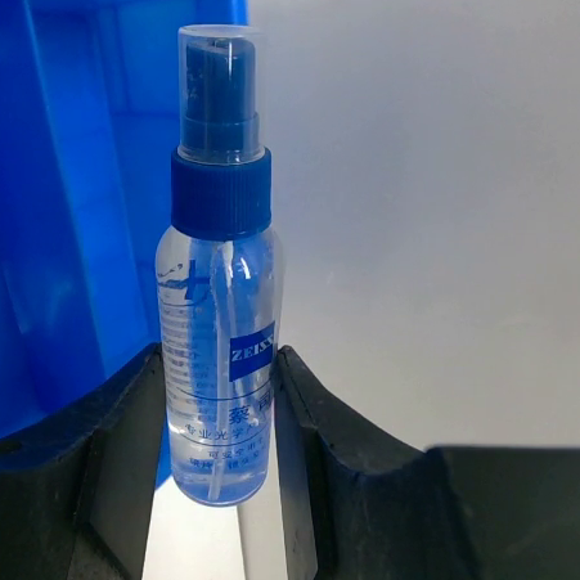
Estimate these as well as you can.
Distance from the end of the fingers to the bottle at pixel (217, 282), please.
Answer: The fingertips are 4.2 cm from the bottle at pixel (217, 282).
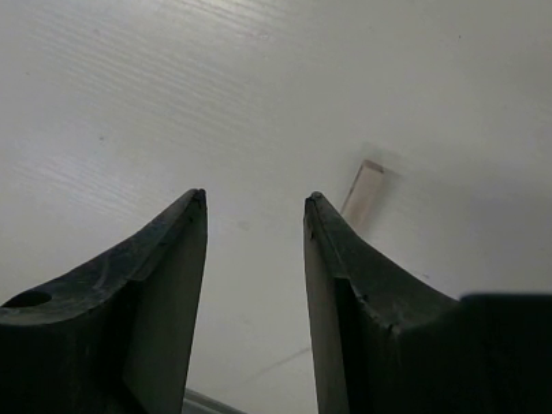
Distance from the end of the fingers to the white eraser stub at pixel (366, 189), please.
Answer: The fingertips are 15.3 cm from the white eraser stub at pixel (366, 189).
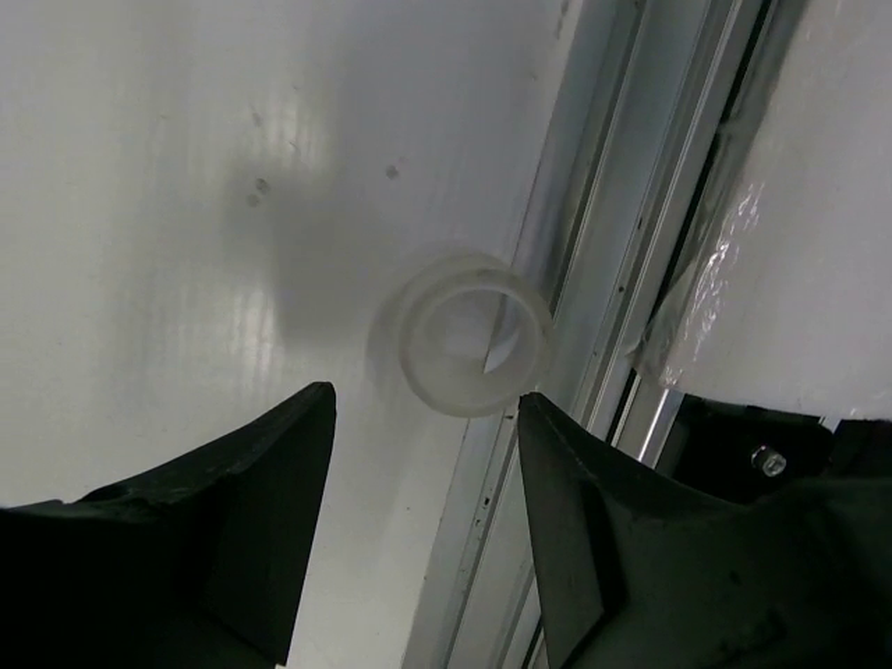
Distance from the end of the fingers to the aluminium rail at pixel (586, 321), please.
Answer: The fingertips are 7.8 cm from the aluminium rail at pixel (586, 321).
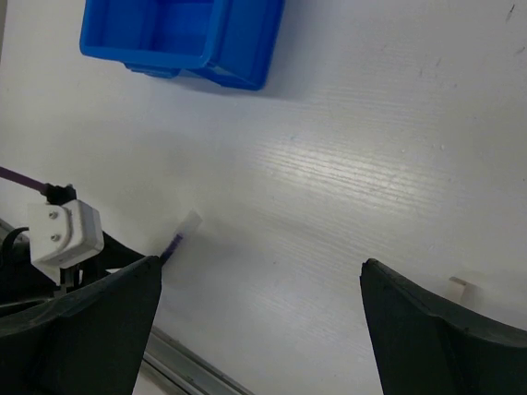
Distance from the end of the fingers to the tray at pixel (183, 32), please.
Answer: The fingertips are 37.0 cm from the tray at pixel (183, 32).
